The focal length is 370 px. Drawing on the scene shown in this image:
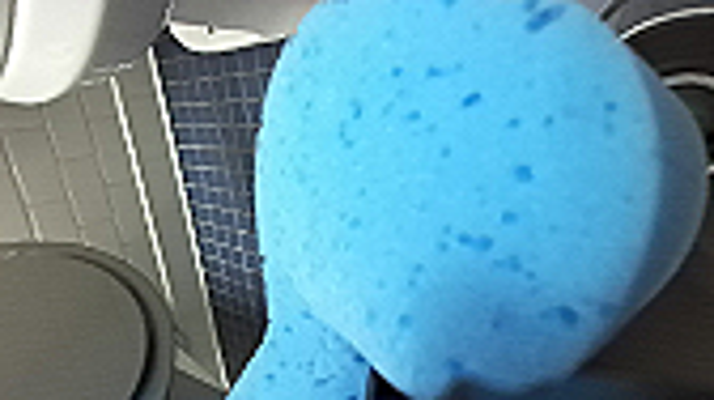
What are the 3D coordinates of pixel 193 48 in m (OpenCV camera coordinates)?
(-0.322, -0.324, 0.777)

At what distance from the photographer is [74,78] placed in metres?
0.36

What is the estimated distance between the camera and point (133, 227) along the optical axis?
946 mm

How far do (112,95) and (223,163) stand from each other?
0.31m

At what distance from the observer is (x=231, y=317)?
1.07 metres

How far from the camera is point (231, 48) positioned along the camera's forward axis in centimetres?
74.3

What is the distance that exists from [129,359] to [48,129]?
828 mm

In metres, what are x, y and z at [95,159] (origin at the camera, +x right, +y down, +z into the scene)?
(-0.586, -0.102, 0.861)

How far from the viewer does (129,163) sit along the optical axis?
0.92 metres

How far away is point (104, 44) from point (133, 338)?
0.28 meters

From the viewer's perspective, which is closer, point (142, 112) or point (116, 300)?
point (116, 300)

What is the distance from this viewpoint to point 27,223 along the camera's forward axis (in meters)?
0.77

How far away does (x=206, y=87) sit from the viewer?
0.83 meters

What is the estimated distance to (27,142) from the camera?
0.76 metres

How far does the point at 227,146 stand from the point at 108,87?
32.1cm
